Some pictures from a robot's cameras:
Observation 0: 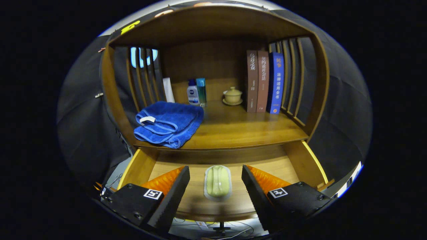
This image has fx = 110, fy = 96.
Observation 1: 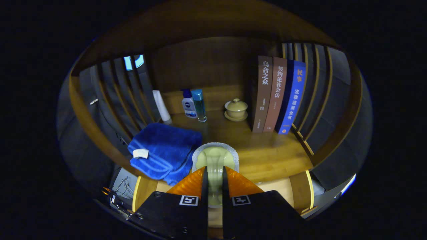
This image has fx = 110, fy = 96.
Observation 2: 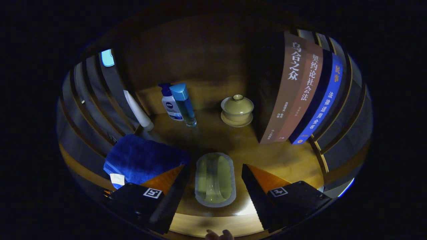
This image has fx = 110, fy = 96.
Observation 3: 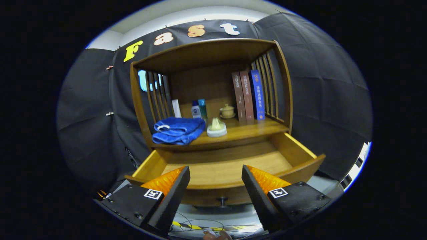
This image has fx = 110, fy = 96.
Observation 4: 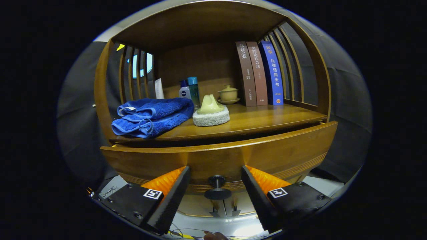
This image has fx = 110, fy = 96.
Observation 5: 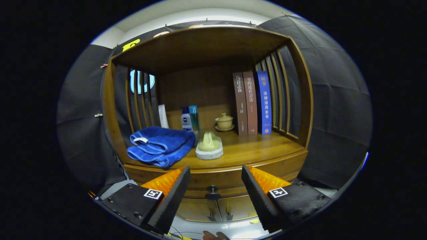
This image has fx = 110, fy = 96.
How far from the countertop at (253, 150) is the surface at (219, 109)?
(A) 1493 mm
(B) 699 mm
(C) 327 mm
(C)

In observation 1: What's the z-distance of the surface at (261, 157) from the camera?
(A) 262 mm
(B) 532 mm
(A)

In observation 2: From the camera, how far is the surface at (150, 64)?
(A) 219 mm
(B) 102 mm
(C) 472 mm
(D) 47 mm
(A)

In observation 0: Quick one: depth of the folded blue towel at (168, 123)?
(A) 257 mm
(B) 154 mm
(A)

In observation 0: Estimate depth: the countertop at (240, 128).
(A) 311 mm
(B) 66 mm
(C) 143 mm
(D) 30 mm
(A)

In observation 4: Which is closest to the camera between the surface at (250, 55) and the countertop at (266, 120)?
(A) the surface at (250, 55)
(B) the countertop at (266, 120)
(B)

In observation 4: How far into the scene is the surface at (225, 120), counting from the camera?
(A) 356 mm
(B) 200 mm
(B)

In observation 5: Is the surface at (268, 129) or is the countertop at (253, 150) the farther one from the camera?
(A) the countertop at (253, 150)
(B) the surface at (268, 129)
(B)

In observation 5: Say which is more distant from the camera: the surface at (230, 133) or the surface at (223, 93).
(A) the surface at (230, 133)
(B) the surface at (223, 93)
(B)

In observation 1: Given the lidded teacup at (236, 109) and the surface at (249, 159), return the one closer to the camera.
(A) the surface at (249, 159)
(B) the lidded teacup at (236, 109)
(A)

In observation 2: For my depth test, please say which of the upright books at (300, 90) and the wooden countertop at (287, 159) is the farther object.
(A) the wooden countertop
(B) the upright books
(A)

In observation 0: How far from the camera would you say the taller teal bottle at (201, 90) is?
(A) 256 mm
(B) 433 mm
(B)

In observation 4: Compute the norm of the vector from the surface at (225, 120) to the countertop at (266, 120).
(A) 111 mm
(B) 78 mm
(B)

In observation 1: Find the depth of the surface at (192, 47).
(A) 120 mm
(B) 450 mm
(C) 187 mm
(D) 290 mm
(D)

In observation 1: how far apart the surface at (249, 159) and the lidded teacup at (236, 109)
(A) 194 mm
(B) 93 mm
(A)

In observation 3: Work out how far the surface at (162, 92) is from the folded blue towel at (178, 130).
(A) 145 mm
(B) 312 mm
(B)

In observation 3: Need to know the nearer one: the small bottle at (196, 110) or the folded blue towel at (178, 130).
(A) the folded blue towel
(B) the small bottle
(A)

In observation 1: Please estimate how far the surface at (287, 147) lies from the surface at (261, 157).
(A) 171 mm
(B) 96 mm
(B)

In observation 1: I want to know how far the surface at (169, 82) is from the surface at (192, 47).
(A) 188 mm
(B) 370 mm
(A)

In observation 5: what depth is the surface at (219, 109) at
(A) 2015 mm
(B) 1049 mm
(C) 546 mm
(C)

